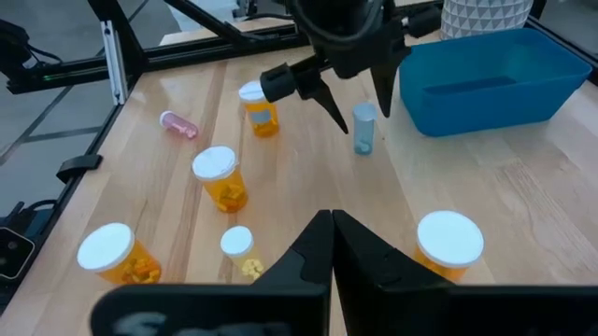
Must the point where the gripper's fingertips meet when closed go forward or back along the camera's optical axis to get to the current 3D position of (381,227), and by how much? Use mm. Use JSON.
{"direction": "forward", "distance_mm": 196}

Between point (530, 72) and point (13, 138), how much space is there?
2.94 m

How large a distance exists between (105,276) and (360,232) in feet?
0.86

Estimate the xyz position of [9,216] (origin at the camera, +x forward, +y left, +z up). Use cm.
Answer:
(33.1, 32.1, -5.1)

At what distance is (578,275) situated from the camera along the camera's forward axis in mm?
249

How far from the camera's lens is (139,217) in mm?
357

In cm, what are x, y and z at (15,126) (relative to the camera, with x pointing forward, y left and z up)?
(225.2, 214.4, 32.4)

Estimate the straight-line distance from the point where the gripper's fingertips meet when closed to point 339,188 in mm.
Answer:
240

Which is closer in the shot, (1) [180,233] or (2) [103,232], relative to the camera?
(2) [103,232]

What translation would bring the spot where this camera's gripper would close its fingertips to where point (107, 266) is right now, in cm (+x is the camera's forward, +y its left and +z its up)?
(13.5, 16.7, -6.0)

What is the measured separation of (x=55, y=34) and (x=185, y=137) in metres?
3.93

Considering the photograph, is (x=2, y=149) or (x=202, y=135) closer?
(x=202, y=135)

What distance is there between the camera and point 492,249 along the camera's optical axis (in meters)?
0.27

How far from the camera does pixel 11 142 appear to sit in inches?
82.99

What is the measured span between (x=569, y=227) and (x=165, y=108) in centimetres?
55.9

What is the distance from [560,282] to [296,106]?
1.198 ft

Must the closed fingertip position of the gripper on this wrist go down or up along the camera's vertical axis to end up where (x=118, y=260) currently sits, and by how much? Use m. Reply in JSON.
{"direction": "down", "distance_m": 0.057}

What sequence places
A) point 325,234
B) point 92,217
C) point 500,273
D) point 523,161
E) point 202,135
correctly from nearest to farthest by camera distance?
point 325,234 < point 500,273 < point 523,161 < point 92,217 < point 202,135

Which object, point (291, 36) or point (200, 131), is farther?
point (291, 36)

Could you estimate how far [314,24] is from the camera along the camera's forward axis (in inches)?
9.43

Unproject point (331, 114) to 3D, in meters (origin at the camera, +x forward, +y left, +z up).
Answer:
(0.328, -0.033, 0.060)

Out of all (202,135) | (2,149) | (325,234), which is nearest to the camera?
(325,234)

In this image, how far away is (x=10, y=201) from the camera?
5.550ft

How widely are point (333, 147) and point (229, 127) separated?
16.5cm

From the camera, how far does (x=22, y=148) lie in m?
2.03

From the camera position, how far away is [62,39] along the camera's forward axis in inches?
121.07

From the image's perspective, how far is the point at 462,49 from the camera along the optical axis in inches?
16.33
